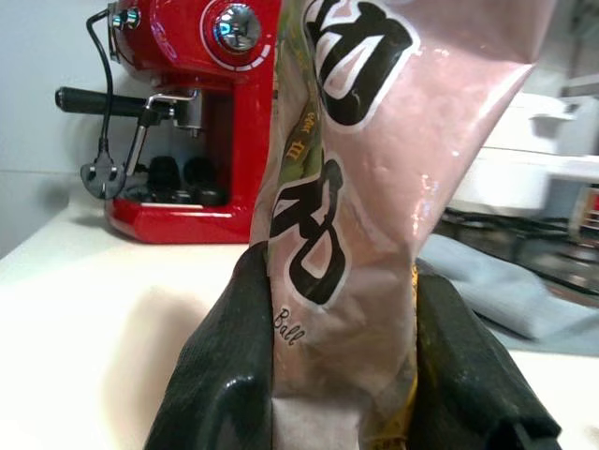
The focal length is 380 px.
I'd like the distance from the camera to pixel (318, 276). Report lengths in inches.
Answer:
around 2.5 inches
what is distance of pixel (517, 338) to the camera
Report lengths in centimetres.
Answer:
around 26.5 centimetres
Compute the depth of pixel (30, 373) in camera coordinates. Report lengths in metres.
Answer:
around 0.183 metres
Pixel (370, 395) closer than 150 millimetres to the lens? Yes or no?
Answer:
yes
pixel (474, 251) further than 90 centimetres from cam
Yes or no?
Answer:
no
